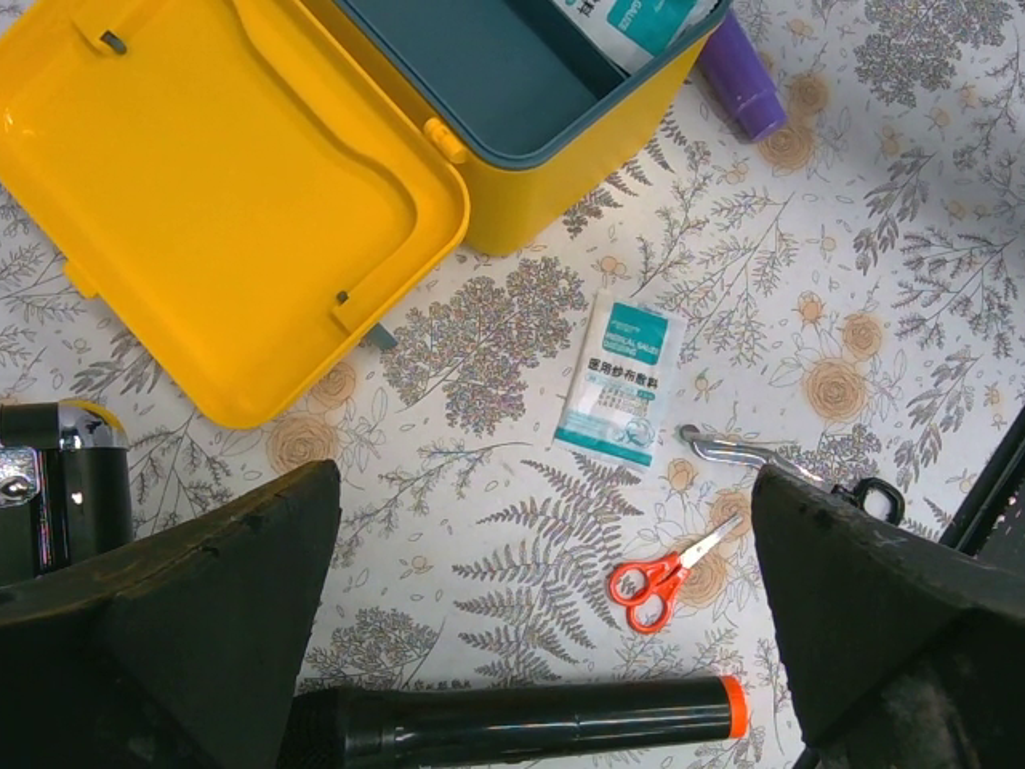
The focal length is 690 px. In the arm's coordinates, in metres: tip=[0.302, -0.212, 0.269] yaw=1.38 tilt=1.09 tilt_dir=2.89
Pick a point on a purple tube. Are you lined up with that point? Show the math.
Purple tube: at (727, 60)
Where the gripper would land if lowered vertically: (491, 519)
Error right in the image ≈ 0.143 m
Error up in the image ≈ 0.288 m
Image right, in the arm's axes = (cos(yaw), sin(yaw)) = (cos(1.38), sin(1.38)) = (0.190, 0.982)
Image up, in the arm's axes = (-sin(yaw), cos(yaw)) = (-0.982, 0.190)
Move = error right · image right + error up · image up = 0.143 · (0.190, 0.982) + 0.288 · (-0.982, 0.190) = (-0.256, 0.195) m
Target = tip + move = (0.302, -0.212) + (-0.256, 0.195) = (0.046, -0.017) m
Distance to move = √((-0.256)² + 0.195²) = 0.322 m
Lined up (within 0.02 m)? 0.322 ≥ 0.02, so no
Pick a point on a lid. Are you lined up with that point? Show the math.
Lid: at (247, 201)
Where the gripper would land if lowered vertically: (491, 519)
Error right in the image ≈ -0.124 m
Error up in the image ≈ 0.146 m
Image right, in the arm's axes = (cos(yaw), sin(yaw)) = (cos(1.38), sin(1.38)) = (0.190, 0.982)
Image up, in the arm's axes = (-sin(yaw), cos(yaw)) = (-0.982, 0.190)
Move = error right · image right + error up · image up = -0.124 · (0.190, 0.982) + 0.146 · (-0.982, 0.190) = (-0.167, -0.094) m
Target = tip + move = (0.302, -0.212) + (-0.167, -0.094) = (0.135, -0.306) m
Distance to move = √((-0.167)² + (-0.094)²) = 0.192 m
Lined up (within 0.02 m)? 0.192 ≥ 0.02, so no
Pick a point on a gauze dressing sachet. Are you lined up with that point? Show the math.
Gauze dressing sachet: at (633, 340)
Where the gripper would land if lowered vertically: (491, 519)
Error right in the image ≈ 0.084 m
Error up in the image ≈ 0.108 m
Image right, in the arm's axes = (cos(yaw), sin(yaw)) = (cos(1.38), sin(1.38)) = (0.190, 0.982)
Image up, in the arm's axes = (-sin(yaw), cos(yaw)) = (-0.982, 0.190)
Move = error right · image right + error up · image up = 0.084 · (0.190, 0.982) + 0.108 · (-0.982, 0.190) = (-0.090, 0.103) m
Target = tip + move = (0.302, -0.212) + (-0.090, 0.103) = (0.212, -0.109) m
Distance to move = √((-0.090)² + 0.103²) = 0.137 m
Lined up (within 0.02 m)? 0.137 ≥ 0.02, so no
